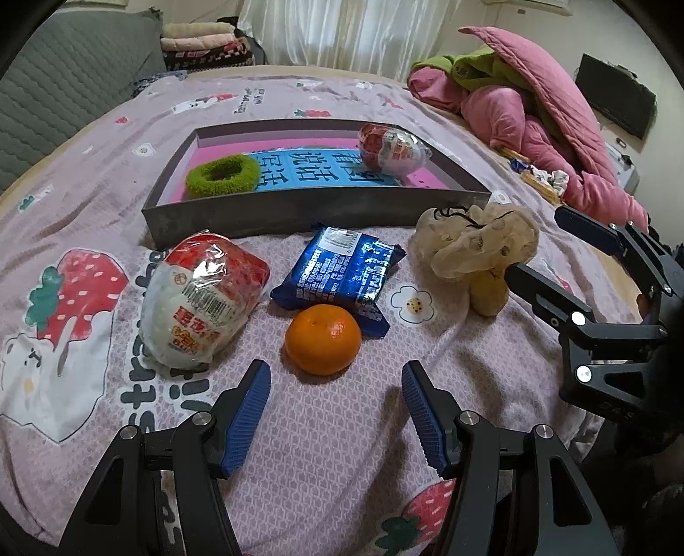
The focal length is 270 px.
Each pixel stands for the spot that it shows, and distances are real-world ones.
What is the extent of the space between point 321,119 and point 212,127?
0.506 feet

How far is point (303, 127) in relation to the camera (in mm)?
340

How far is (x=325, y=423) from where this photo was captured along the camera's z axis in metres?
0.111

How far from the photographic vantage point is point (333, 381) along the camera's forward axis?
0.127m

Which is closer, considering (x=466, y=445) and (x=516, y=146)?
(x=466, y=445)

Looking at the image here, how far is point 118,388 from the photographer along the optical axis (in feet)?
0.312

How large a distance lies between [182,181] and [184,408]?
0.738ft

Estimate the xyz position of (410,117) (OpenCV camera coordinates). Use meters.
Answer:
(0.165, -0.388, 0.548)

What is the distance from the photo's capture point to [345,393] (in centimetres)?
12.3

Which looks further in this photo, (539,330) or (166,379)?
(539,330)

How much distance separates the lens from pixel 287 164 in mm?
272

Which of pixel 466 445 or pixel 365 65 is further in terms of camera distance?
pixel 365 65

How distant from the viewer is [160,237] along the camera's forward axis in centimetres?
16.2

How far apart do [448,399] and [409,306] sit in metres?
0.089

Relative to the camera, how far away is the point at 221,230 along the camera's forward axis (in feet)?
0.577

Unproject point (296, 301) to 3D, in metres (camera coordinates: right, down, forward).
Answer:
(-0.025, 0.013, 0.149)

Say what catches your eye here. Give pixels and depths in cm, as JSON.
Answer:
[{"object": "orange", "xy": [323, 339], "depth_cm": 12.3}, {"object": "pink bedspread", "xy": [452, 345], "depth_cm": 15.2}, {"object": "blue foil snack packet", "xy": [343, 271], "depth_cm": 15.0}]

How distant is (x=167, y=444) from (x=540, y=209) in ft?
1.591
